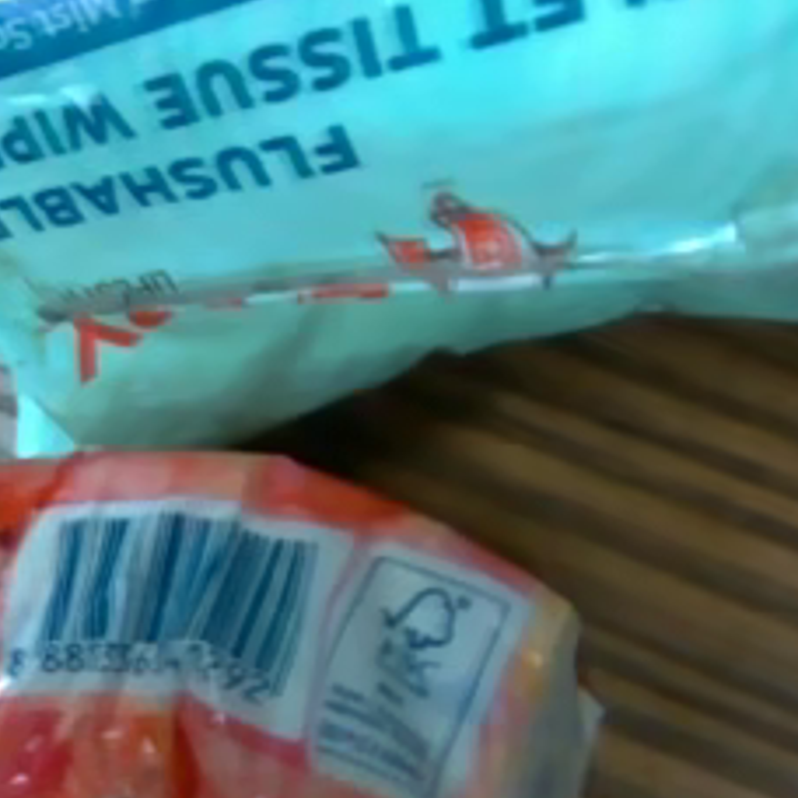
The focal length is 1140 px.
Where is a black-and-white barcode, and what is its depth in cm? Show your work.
Pixel: (176, 582)
Opposite edges: (159, 673), (179, 510)
Apparent span = sqrt((179 - 159)**2 + (673 - 510)**2) = 164 px
Real span ~ 1.3 cm
Depth = focal length * real span / apparent span = 1140 * 1.3 / 164 = 9.0 cm
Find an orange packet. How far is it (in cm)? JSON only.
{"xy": [166, 652], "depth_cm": 8.6}
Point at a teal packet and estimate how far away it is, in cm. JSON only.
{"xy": [348, 103], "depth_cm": 7.1}
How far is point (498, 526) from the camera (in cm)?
11.9
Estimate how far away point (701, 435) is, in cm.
10.8
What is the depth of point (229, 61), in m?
0.071
